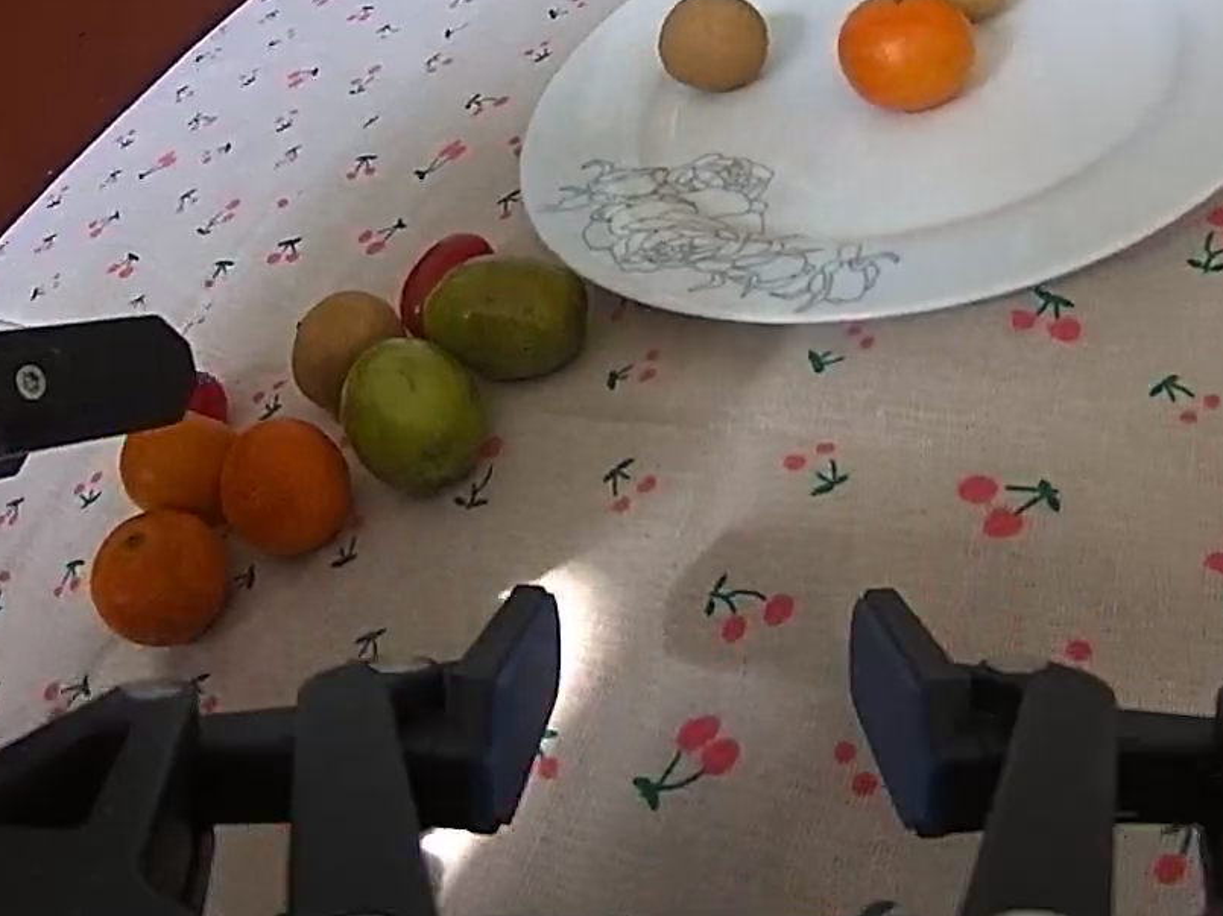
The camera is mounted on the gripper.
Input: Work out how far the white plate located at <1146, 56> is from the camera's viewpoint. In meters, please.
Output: Around 0.25 m.
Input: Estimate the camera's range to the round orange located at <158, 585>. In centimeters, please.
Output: About 21 cm from the camera.
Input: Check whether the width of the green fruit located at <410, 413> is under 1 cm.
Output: No
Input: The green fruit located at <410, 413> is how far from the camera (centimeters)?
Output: 22 cm.
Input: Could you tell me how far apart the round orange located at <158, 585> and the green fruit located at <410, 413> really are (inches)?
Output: ~3 in
